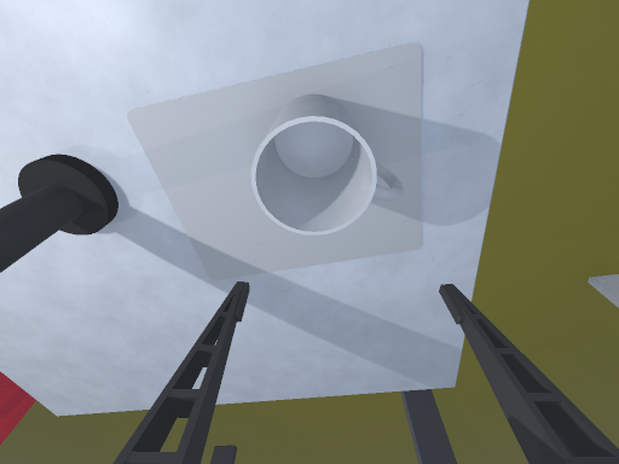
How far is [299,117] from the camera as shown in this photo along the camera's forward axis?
0.168 m

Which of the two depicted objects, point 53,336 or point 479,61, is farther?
point 53,336

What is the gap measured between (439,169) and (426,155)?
23 millimetres

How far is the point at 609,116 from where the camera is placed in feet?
3.554

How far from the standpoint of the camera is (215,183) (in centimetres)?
31.2

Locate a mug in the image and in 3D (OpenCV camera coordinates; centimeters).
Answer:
[317,168], at (0.8, -6.7, 29.7)

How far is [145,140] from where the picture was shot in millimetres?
289

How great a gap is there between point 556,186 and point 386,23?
1428mm

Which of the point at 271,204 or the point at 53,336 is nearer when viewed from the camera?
the point at 271,204

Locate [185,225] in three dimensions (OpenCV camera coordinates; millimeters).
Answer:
(-150, -8, 342)

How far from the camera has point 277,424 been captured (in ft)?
7.930

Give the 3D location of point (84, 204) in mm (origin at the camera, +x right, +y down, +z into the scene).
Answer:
(-244, -29, 306)

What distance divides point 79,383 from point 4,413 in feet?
2.962

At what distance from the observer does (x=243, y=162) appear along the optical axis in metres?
0.299

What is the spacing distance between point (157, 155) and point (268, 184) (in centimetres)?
15.1

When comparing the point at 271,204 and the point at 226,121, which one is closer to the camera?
the point at 271,204

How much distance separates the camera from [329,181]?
284mm

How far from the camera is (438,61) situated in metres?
0.250
